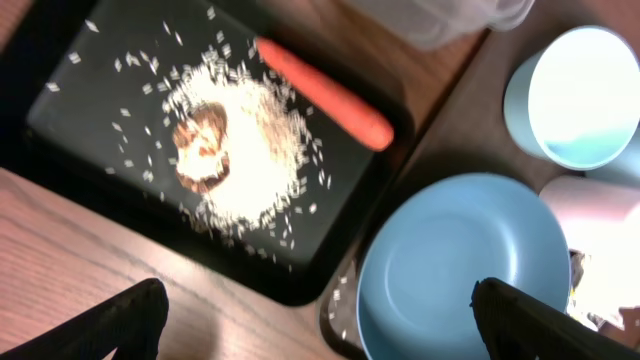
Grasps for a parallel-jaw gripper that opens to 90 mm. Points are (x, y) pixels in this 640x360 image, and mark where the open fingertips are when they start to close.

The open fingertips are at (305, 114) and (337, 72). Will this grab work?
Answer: Yes

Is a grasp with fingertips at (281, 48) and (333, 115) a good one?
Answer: No

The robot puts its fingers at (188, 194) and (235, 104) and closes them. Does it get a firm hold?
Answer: Yes

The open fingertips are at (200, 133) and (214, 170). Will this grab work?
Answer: No

